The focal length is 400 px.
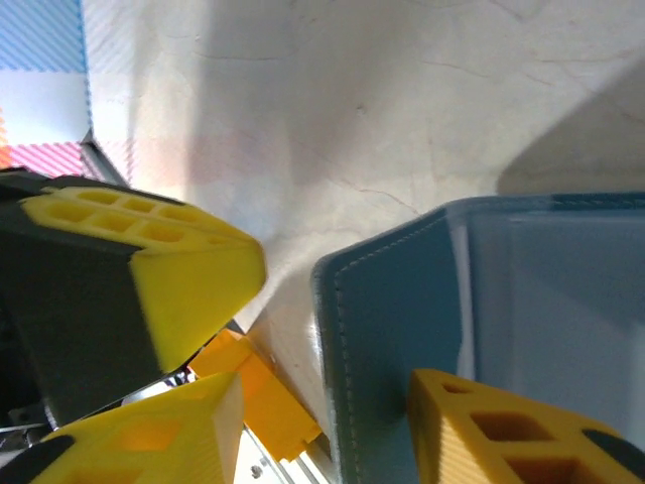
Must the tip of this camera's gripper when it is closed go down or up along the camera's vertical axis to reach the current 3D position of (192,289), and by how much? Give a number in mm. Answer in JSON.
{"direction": "up", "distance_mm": 23}

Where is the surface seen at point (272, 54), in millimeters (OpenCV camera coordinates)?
(-22, -90, 189)

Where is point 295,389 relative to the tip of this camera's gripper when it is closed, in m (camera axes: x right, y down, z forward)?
(-0.015, 0.056, 0.153)

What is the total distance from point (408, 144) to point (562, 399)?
0.095 m

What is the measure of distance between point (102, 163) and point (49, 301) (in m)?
0.427

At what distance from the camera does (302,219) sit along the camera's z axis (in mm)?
200

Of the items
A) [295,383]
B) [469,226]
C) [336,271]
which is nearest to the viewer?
[336,271]

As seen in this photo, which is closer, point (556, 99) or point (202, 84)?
point (556, 99)

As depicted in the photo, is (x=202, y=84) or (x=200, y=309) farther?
(x=202, y=84)

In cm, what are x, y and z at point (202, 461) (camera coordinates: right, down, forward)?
(-2.0, 3.8, 6.9)

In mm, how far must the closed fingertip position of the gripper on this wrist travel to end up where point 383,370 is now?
15

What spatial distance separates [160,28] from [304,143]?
166mm

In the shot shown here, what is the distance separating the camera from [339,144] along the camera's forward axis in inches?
6.67

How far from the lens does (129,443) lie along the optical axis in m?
0.071

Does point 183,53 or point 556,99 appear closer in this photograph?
point 556,99

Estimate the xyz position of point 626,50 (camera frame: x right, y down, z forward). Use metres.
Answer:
(0.073, -0.046, 0.093)

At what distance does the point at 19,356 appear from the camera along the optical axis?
0.344ft

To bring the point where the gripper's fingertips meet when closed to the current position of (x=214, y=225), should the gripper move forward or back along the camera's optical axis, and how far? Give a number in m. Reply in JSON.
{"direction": "forward", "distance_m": 0.032}

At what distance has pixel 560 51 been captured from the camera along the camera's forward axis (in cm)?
10.3

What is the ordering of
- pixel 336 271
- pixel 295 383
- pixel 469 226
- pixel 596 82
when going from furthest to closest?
pixel 295 383 → pixel 469 226 → pixel 596 82 → pixel 336 271

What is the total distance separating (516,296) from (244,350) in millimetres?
185

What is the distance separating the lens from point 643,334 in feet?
0.324

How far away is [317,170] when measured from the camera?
18.3 cm

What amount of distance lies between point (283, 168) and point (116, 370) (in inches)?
5.03

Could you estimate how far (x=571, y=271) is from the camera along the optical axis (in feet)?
0.351

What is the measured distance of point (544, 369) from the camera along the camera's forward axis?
0.117 meters

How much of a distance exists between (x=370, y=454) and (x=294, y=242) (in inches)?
5.31
